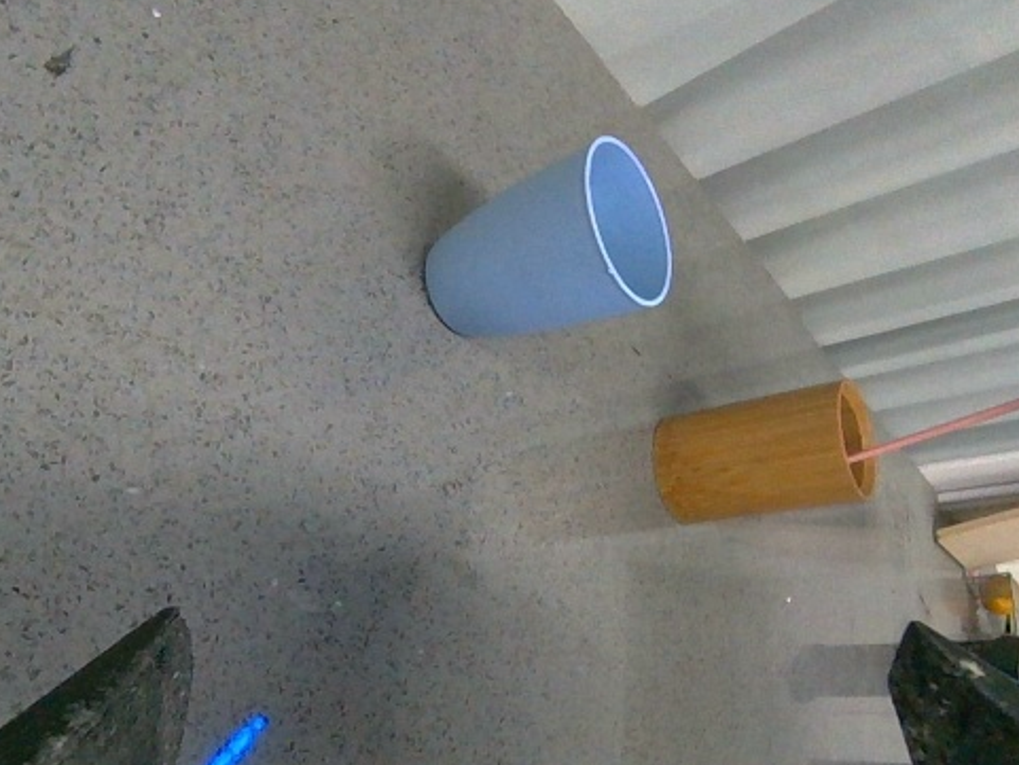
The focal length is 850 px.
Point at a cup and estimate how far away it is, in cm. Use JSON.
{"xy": [570, 251], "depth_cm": 35.9}
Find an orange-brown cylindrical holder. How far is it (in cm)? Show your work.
Pixel: (767, 454)
Edges: (656, 466), (872, 438)
Span in pixels = √((872 - 656)² + (466 - 438)²) = 218 px
Actual span ≈ 14.2 cm
Depth = focal length × actual span / span in pixels = 850 × 14.2 / 218 = 55.4 cm
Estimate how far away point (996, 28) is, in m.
0.580
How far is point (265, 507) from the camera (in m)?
0.322
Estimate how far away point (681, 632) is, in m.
0.582
